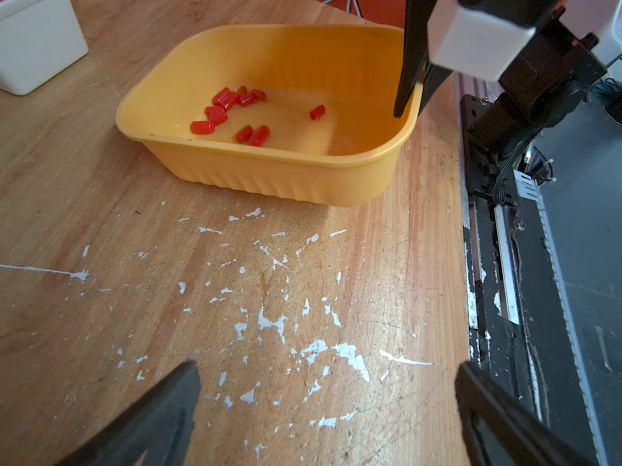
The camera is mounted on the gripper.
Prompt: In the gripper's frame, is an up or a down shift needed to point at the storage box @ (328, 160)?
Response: up

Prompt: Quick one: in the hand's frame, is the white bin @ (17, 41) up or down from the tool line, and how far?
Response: 0.121 m up

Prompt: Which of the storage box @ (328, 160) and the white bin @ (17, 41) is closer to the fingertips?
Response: storage box

